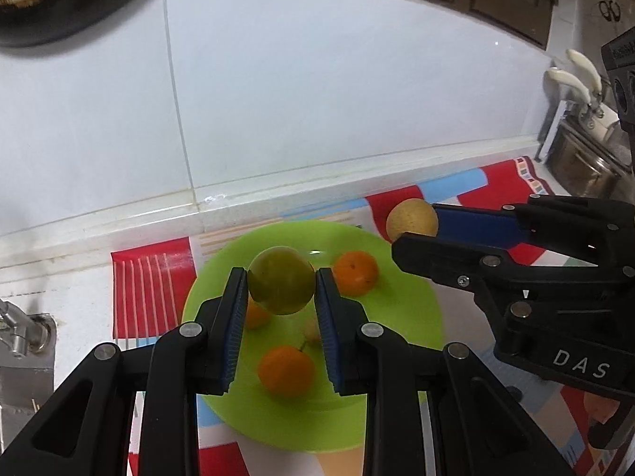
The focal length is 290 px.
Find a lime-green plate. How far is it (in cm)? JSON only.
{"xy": [321, 421], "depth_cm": 15.6}
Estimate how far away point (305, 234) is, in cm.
28.4
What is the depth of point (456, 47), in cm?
25.5
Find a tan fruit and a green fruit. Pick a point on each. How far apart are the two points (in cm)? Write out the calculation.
Tan fruit: pixel (413, 215), depth ~ 11.9 cm
Green fruit: pixel (280, 278), depth ~ 10.8 cm
Gap in the image plane ~ 6.4 cm
Depth gap = 11.9 - 10.8 = 1.1 cm
Straight-line distance = sqrt(gap in the image plane**2 + depth gap**2) = sqrt(6.4**2 + 1.1**2) = 6.5 cm
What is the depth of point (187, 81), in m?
0.205
